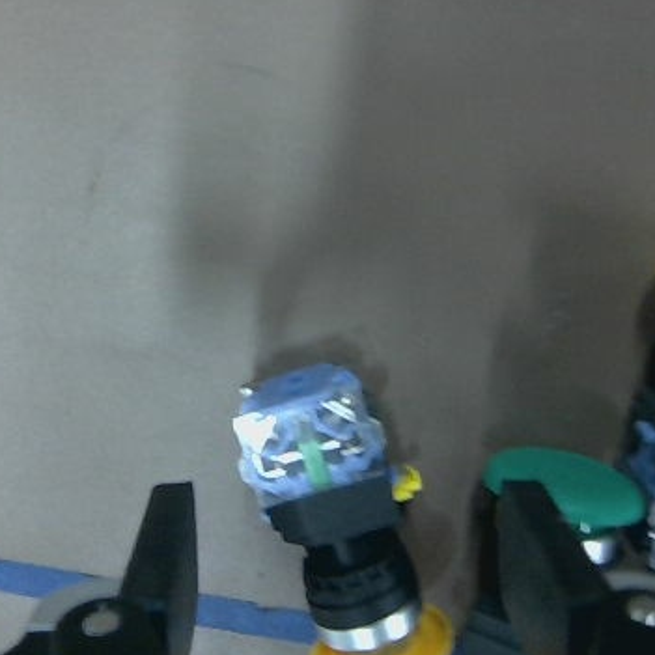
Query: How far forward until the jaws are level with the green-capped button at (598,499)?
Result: About 0.048 m, forward only.
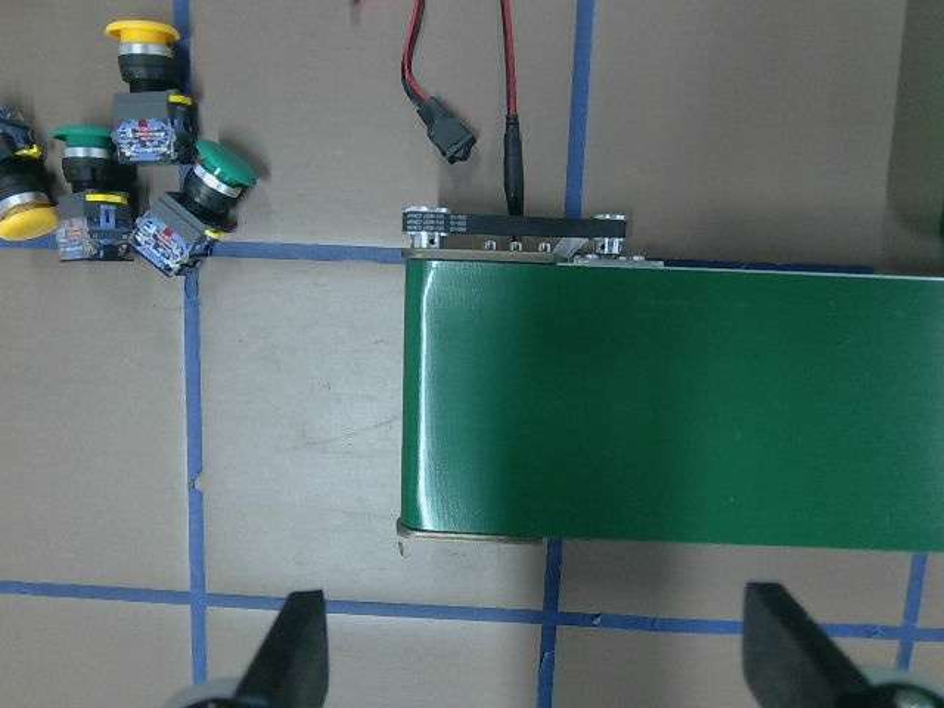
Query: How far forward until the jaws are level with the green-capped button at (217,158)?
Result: About 0.250 m, forward only.
